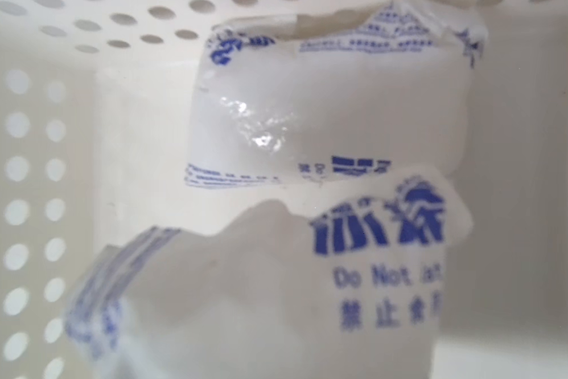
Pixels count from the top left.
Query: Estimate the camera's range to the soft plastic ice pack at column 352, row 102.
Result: It's roughly 10.6 centimetres from the lens.
